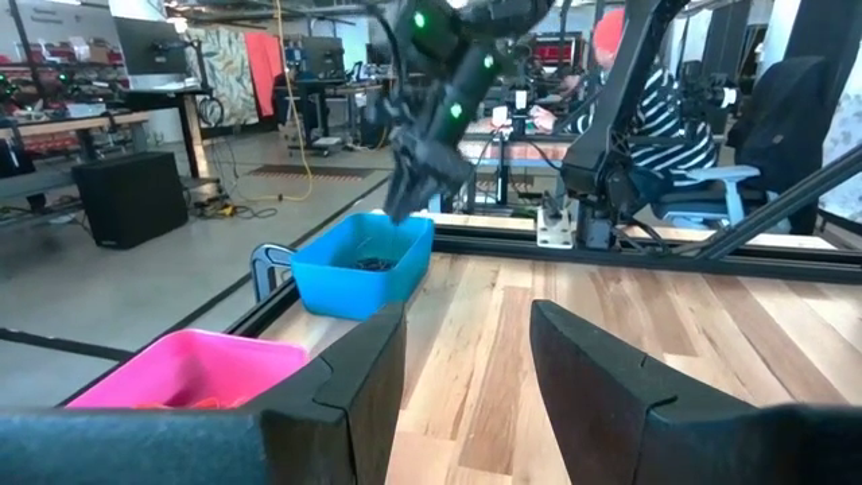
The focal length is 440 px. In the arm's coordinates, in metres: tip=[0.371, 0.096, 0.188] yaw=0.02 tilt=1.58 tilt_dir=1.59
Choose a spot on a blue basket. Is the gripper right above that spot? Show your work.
Blue basket: pixel (345, 291)
Spot straight below the gripper: below the picture
Gap right in the picture ≈ -0.111 m
Gap up in the picture ≈ 0.332 m
Picture right, in the arm's axes = (cos(yaw), sin(yaw)) = (cos(0.02), sin(0.02)) = (1.000, 0.020)
Picture up, in the arm's axes = (-sin(yaw), cos(yaw)) = (-0.020, 1.000)
Move = gap right · picture right + gap up · picture up = -0.111 · (1.000, 0.020) + 0.332 · (-0.020, 1.000) = (-0.118, 0.330) m
Target = tip + move = (0.371, 0.096) + (-0.118, 0.330) = (0.253, 0.426) m
Distance to move = √((-0.118)² + 0.330²) = 0.350 m
Lined up (within 0.02 m)? 0.350 ≥ 0.02, so no
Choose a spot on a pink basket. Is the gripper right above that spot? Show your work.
Pink basket: pixel (198, 365)
Spot straight below the gripper: below the picture
Gap right in the picture ≈ -0.207 m
Gap up in the picture ≈ 0.204 m
Picture right, in the arm's axes = (cos(yaw), sin(yaw)) = (cos(0.02), sin(0.02)) = (1.000, 0.020)
Picture up, in the arm's axes = (-sin(yaw), cos(yaw)) = (-0.020, 1.000)
Move = gap right · picture right + gap up · picture up = -0.207 · (1.000, 0.020) + 0.204 · (-0.020, 1.000) = (-0.211, 0.200) m
Target = tip + move = (0.371, 0.096) + (-0.211, 0.200) = (0.160, 0.296) m
Distance to move = √((-0.211)² + 0.200²) = 0.291 m
Lined up (within 0.02 m)? 0.291 ≥ 0.02, so no
